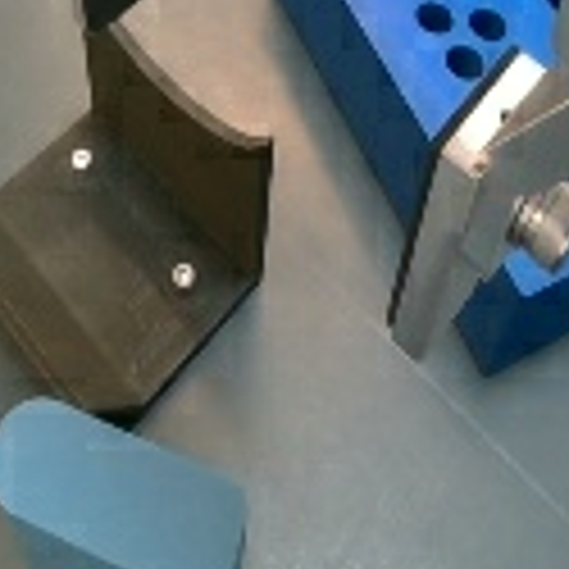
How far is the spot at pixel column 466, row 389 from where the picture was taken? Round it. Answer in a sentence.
In this image, the depth of the spot at pixel column 466, row 389 is roughly 33 cm.
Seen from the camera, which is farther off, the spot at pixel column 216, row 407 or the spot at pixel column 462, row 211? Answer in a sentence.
From the camera's viewpoint, the farther of the spot at pixel column 216, row 407 and the spot at pixel column 462, row 211 is the spot at pixel column 216, row 407.
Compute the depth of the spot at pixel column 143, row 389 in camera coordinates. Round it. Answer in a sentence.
Along the camera's viewing axis, the spot at pixel column 143, row 389 is 31 cm out.
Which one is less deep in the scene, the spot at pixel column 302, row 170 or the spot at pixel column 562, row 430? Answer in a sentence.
Looking at the spot at pixel column 302, row 170 and the spot at pixel column 562, row 430, the camera sits closer to the spot at pixel column 562, row 430.
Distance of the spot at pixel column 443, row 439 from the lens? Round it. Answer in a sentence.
Looking through the camera, the spot at pixel column 443, row 439 is about 32 cm away.
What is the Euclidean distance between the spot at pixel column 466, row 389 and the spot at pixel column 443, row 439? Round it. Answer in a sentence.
The actual distance between the spot at pixel column 466, row 389 and the spot at pixel column 443, row 439 is close to 2 cm.
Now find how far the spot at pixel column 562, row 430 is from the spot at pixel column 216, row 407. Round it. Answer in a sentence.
The actual distance between the spot at pixel column 216, row 407 and the spot at pixel column 562, row 430 is close to 15 cm.
